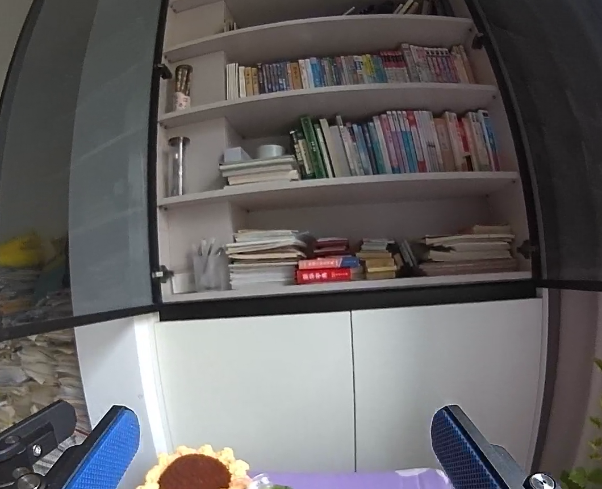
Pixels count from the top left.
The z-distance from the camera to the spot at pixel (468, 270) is 88.9 centimetres.
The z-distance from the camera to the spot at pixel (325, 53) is 109.9 centimetres.
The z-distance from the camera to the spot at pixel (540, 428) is 71.7 centimetres.
